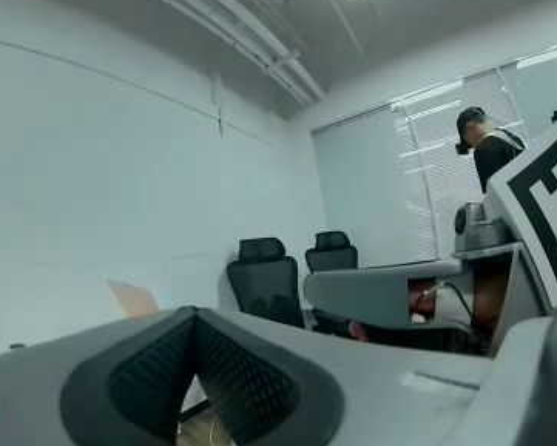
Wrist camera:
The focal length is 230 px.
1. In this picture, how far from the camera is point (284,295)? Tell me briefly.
Point (284,295) appears at a camera distance of 1.61 m.
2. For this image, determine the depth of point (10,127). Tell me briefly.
Point (10,127) is at a depth of 0.50 m.
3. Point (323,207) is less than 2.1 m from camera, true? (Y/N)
N.
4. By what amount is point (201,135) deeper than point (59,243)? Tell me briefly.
The additional distance from the camera to point (201,135), beyond point (59,243), is 0.90 m.
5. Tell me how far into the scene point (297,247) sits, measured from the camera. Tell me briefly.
The camera is separated from point (297,247) by 2.64 m.
